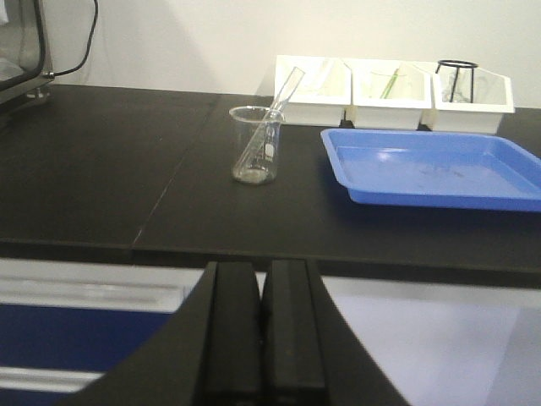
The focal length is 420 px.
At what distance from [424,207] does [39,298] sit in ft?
1.604

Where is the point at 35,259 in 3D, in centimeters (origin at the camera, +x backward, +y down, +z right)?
(-45.6, 8.1, -24.0)

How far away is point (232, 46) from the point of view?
106.7cm

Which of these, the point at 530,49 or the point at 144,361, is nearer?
the point at 144,361

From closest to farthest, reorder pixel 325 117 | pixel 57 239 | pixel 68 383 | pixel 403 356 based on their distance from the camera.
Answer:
pixel 57 239
pixel 68 383
pixel 403 356
pixel 325 117

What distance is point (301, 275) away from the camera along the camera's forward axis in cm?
10.8

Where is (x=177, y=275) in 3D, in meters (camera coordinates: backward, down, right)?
(-0.457, 0.099, -0.088)

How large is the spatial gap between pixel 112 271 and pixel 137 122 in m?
0.448

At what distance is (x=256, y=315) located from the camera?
0.098 m

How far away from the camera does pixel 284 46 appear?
41.62 inches

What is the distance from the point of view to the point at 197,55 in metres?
1.082

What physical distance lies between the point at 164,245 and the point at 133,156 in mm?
277

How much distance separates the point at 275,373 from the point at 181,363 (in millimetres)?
17

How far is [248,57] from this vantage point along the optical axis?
107.4cm

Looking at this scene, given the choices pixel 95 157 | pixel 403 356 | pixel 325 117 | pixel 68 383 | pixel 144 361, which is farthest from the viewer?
pixel 325 117

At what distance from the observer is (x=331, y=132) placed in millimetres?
730

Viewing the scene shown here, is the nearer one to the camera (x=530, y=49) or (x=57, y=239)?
(x=57, y=239)

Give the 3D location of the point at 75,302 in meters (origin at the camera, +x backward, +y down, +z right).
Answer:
(-0.501, 0.141, -0.217)

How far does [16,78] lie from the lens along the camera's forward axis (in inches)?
34.29

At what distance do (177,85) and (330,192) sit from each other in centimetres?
68.5

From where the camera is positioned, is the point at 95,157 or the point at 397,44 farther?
the point at 397,44

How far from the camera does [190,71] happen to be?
109.9cm

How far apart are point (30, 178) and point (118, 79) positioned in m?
0.604
